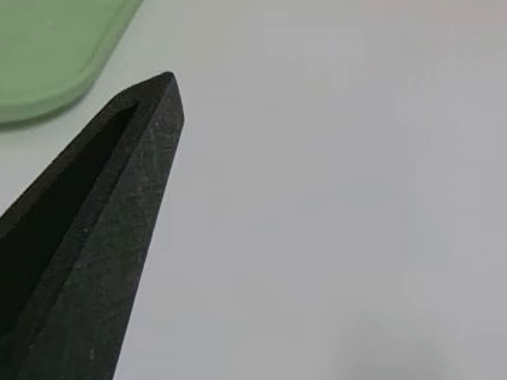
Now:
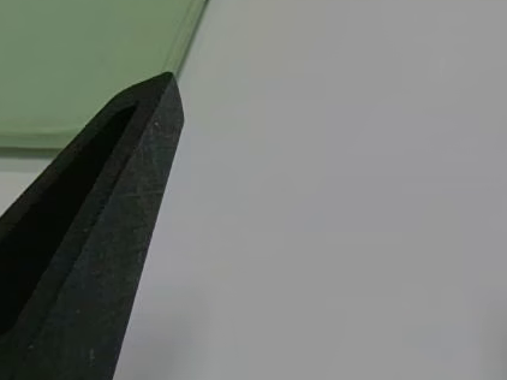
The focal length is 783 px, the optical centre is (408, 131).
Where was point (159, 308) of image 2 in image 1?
hidden
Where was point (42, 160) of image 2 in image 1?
out of view
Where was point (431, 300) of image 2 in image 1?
[329, 340]
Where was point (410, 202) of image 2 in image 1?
[319, 240]
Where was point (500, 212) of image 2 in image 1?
[404, 264]
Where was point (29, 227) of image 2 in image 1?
on the gripper
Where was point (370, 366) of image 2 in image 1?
out of view
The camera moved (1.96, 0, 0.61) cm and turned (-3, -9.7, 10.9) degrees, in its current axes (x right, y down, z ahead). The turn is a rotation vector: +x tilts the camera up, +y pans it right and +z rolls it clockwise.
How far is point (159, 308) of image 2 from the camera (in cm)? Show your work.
Same point in image 1: hidden, so can't triangulate
Estimated depth ≈ 21.8 cm
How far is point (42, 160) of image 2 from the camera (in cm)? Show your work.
Same point in image 1: out of view, so can't triangulate
Estimated depth ≈ 25.9 cm
